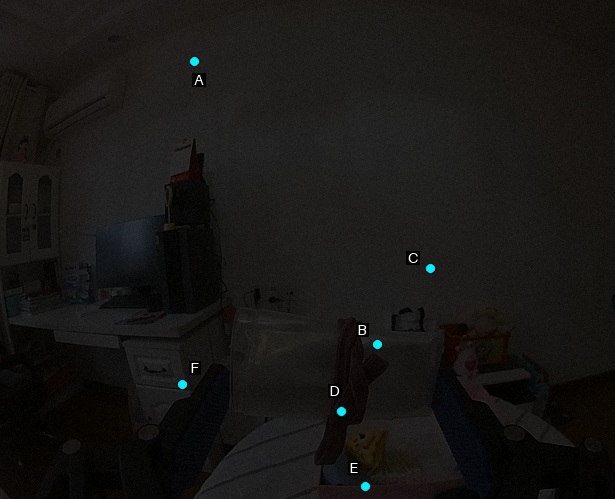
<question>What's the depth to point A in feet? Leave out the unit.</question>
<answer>5.9</answer>
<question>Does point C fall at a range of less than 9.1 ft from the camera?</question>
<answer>yes</answer>
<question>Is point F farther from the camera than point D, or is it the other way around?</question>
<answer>point F</answer>
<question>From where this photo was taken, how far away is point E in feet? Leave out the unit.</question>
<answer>1.0</answer>
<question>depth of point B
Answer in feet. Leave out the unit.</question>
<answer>0.3</answer>
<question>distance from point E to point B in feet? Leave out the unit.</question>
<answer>1.1</answer>
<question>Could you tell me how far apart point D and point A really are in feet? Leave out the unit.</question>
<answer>7.8</answer>
